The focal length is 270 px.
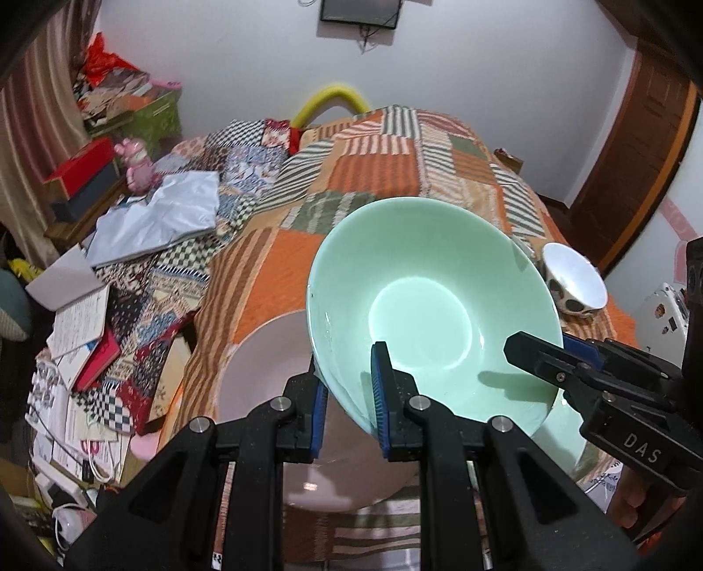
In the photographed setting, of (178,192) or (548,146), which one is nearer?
(178,192)

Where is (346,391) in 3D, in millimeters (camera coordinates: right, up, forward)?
(-2, -39, 92)

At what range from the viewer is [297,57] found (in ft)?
3.53

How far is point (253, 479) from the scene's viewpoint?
1.86 inches

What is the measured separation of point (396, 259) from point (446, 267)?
3.7cm

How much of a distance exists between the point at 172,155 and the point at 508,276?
1.15m

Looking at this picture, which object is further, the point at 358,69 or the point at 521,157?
the point at 521,157

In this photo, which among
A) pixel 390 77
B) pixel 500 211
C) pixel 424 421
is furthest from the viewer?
pixel 390 77

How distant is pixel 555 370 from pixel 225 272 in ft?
1.12

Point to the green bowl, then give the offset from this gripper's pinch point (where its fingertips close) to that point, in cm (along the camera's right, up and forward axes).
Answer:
(433, 307), offset (5.3, 2.0, 3.9)

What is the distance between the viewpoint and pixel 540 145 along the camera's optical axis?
147.3cm

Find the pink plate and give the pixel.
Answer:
(264, 374)

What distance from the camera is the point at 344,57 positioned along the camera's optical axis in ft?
3.60

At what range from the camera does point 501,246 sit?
6.16 inches

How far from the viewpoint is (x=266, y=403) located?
0.08 meters

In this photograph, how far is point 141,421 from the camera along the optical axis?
291mm

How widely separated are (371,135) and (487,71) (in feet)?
4.26

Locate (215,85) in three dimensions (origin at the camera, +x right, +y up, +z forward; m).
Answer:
(-0.810, 1.170, 1.120)

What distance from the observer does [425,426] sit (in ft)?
0.22
